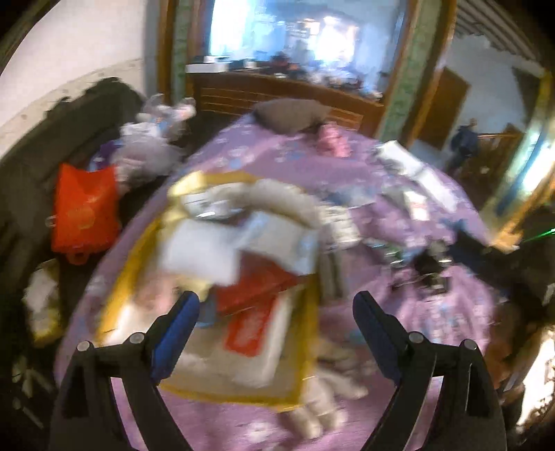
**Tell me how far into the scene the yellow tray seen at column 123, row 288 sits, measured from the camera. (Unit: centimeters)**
17.2

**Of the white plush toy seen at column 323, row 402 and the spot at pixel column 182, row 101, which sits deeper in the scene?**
spot at pixel column 182, row 101

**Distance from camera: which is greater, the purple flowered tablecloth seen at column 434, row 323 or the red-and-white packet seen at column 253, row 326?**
purple flowered tablecloth

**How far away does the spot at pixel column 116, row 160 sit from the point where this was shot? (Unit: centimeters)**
68.0

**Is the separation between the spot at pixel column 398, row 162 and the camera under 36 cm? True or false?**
false

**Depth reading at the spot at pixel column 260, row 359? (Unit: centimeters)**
15.2

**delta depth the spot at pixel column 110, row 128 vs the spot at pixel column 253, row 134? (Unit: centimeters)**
26.3

